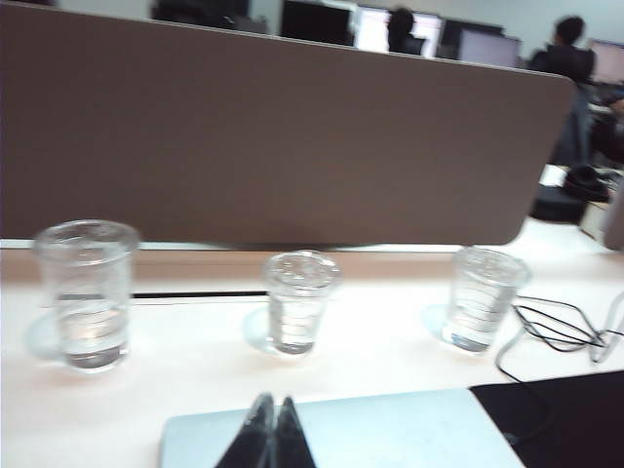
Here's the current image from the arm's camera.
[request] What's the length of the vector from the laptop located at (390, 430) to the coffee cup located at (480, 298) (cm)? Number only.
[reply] 20.5
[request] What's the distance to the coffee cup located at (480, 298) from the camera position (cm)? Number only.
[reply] 54.9
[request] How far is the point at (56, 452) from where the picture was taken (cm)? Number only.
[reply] 39.0
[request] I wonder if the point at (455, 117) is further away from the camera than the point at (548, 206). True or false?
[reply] false
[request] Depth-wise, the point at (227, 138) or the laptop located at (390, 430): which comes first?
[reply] laptop located at (390, 430)
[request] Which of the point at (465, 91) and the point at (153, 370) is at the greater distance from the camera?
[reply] point at (465, 91)
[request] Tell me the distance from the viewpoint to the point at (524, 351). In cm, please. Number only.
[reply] 61.4
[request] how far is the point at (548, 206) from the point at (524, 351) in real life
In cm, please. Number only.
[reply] 62.4
